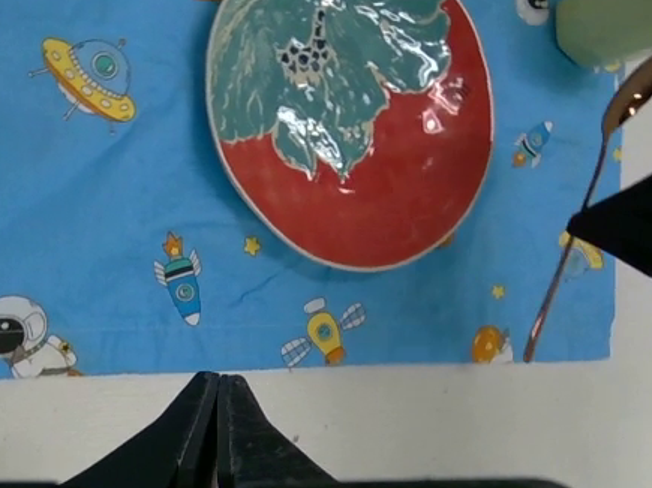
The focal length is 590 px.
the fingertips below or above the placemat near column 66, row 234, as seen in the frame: below
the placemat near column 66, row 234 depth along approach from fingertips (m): 0.161
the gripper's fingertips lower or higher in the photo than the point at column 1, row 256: lower
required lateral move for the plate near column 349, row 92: right
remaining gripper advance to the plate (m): 0.278
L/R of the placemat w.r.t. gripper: left
